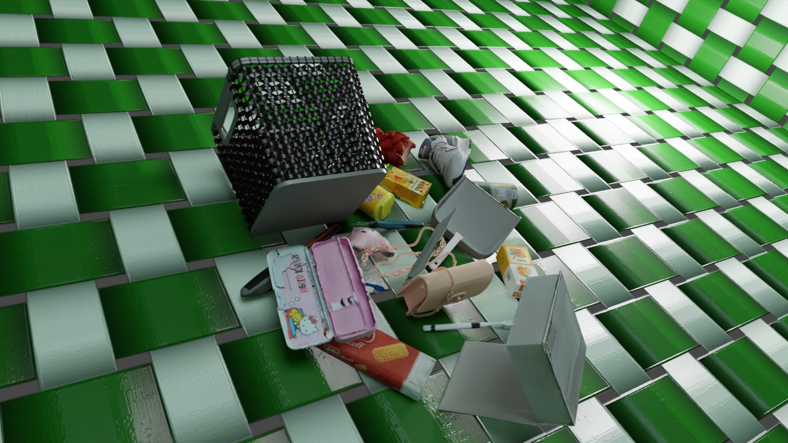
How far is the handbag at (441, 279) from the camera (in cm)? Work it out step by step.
Edge pixels: (404, 301), (491, 263)
Real size parallel to the image plane ≈ 17.6 cm
Apparent size = √((491 - 404)² + (301 - 263)²) = 95 px
Focal length ≈ 560 px
Distance = focal length · real size / apparent size = 560 · 17.6 / 95 = 103.7 cm
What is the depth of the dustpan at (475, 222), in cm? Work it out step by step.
Edge pixels: (439, 201), (499, 248)
Real size parallel to the image plane ≈ 16.3 cm
Apparent size = √((499 - 439)² + (248 - 201)²) = 76 px
Distance = focal length · real size / apparent size = 560 · 16.3 / 76 = 120.1 cm
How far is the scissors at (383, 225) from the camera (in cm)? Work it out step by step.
Edge pixels: (350, 225), (424, 225)
Real size parallel to the image plane ≈ 15.1 cm
Apparent size = 424 - 350 = 74 px
Distance = focal length · real size / apparent size = 560 · 15.1 / 74 = 114.3 cm
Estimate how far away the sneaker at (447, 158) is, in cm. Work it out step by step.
Edge pixels: (447, 135), (447, 188)
Real size parallel to the image plane ≈ 13.4 cm
Apparent size = 188 - 135 = 53 px
Distance = focal length · real size / apparent size = 560 · 13.4 / 53 = 141.6 cm
